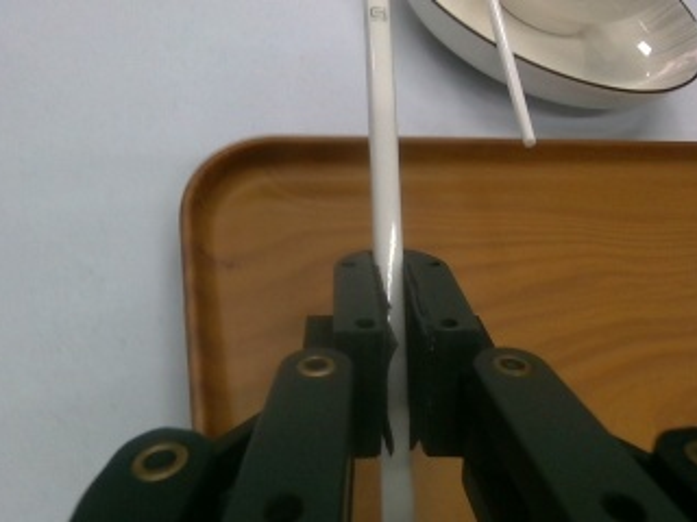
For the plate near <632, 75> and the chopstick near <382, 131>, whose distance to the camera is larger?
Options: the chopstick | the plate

the plate

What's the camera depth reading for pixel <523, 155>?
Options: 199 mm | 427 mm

199 mm

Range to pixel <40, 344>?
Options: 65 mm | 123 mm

123 mm

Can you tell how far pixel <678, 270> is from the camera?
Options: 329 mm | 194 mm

194 mm

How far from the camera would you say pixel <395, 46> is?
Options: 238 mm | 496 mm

238 mm

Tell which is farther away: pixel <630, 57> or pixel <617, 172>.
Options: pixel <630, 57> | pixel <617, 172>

pixel <630, 57>

